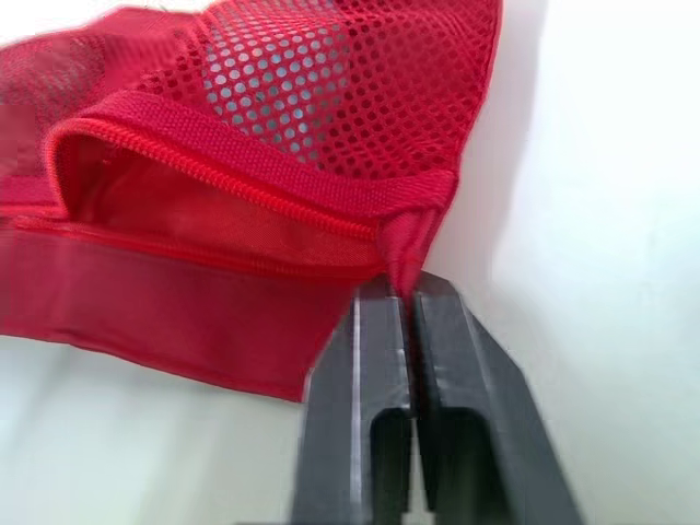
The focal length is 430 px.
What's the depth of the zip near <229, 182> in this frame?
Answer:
Roughly 9.9 centimetres
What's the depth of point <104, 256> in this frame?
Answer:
Roughly 11.5 centimetres
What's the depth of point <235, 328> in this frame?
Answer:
Roughly 10.3 centimetres
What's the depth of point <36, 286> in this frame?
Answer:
Roughly 11.5 centimetres
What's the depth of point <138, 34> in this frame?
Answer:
Roughly 16.1 centimetres
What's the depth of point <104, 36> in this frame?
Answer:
Roughly 15.9 centimetres
